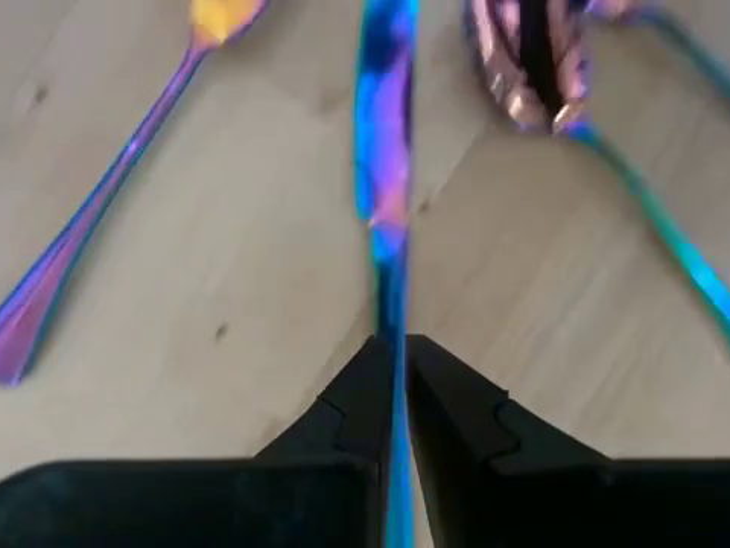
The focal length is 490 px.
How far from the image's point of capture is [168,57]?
0.168 metres

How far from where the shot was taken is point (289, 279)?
17.5 cm

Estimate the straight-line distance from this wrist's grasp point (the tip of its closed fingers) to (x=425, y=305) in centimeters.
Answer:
7.4

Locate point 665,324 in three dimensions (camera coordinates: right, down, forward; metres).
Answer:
(0.117, 0.020, 0.193)

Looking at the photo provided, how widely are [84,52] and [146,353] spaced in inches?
4.13

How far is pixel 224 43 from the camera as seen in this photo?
17.0 centimetres

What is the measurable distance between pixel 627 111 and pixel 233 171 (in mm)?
149

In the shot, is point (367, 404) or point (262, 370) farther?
point (262, 370)

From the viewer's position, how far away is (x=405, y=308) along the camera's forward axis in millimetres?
180

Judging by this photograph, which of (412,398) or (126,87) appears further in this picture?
(126,87)

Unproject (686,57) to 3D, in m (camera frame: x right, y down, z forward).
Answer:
(0.124, -0.084, 0.192)

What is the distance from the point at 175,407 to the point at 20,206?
8.6 centimetres

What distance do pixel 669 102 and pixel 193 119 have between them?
178mm

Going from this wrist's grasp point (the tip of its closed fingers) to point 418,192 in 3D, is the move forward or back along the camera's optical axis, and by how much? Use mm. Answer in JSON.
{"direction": "forward", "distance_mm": 70}

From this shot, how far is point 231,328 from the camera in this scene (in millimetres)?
173

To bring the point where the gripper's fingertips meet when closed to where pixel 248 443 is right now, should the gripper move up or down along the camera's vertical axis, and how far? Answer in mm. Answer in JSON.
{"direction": "down", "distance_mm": 41}

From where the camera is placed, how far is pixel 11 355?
0.162 m

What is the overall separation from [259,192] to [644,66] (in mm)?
153

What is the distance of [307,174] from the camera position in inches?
6.89

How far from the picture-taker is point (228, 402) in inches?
6.83

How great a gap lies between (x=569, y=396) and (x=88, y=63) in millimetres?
210

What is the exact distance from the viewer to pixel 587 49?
7.34 inches

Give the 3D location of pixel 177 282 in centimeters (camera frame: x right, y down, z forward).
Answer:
(-6.6, 0.3, 17.0)

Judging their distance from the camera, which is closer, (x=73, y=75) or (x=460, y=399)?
(x=460, y=399)

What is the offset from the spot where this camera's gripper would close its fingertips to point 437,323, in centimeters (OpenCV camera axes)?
(1.9, -0.2, 7.2)
